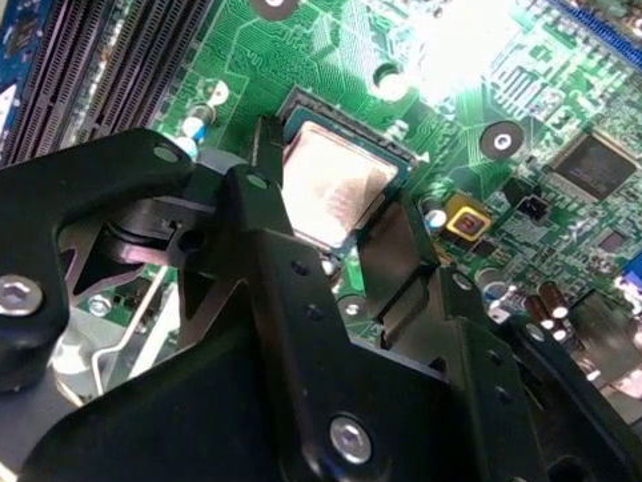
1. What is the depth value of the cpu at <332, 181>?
0.153 meters
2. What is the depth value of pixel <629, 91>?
0.145 meters
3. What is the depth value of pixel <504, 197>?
0.164 meters
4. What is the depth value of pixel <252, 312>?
0.086 meters
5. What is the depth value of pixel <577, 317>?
0.189 meters
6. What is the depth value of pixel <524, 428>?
0.086 meters
